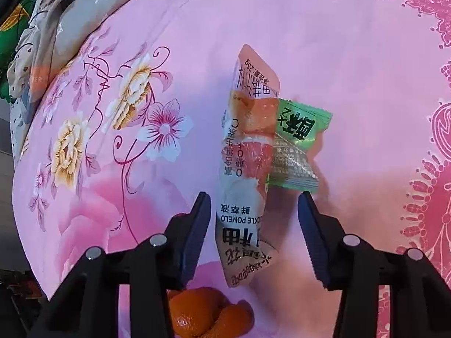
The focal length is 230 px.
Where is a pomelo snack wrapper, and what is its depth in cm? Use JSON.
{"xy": [249, 120], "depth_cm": 11.3}
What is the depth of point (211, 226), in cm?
16.0
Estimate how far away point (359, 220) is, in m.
0.13
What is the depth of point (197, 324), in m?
0.11
